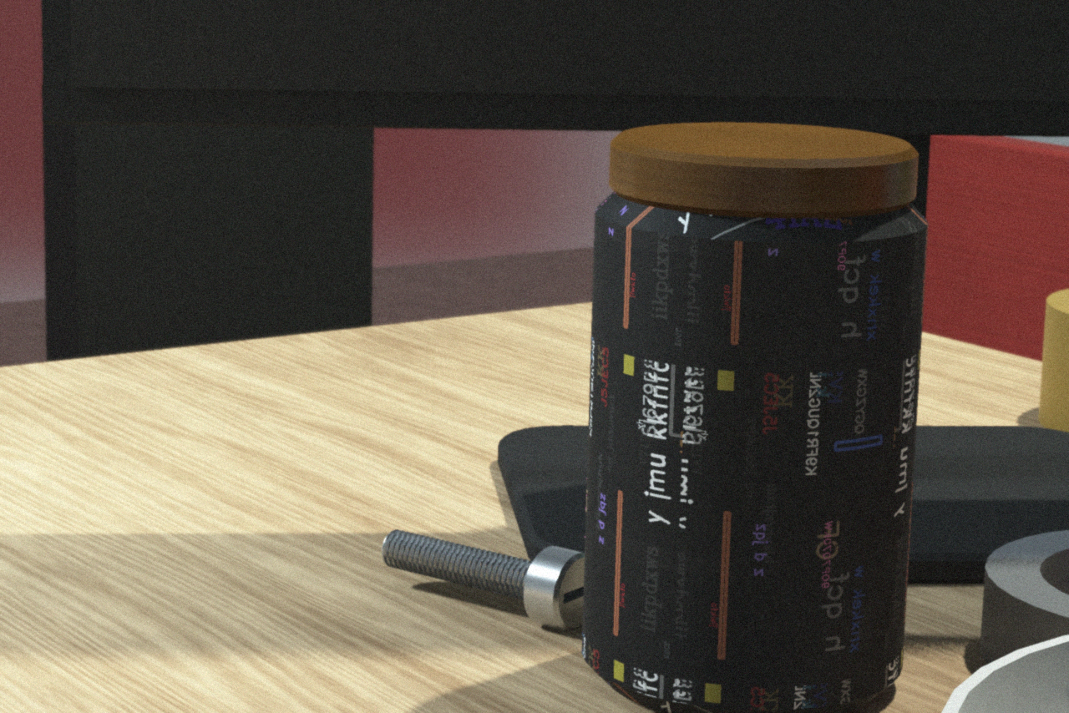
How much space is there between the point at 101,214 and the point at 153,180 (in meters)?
0.078

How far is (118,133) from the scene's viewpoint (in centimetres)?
297.4

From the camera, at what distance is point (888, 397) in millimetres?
632

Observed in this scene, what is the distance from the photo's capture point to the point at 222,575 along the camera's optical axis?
0.758m

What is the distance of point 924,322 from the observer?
239.1 centimetres

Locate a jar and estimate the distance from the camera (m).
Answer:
[752, 417], 0.619 m

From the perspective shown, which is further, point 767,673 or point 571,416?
point 571,416

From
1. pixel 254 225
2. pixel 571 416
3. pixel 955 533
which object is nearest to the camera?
pixel 955 533

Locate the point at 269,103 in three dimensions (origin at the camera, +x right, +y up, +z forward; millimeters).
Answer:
(-85, 81, 796)

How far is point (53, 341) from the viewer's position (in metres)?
3.056

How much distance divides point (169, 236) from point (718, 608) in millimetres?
2467

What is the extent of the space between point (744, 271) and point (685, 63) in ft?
0.678

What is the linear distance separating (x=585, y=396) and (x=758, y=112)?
0.739ft

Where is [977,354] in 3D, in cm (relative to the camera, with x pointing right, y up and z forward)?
(19.8, 0.1, 111.1)

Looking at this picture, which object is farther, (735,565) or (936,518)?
(936,518)

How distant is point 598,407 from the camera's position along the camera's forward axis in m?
0.650

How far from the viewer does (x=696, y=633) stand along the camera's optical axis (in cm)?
63.4

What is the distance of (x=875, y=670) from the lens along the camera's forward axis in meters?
0.648
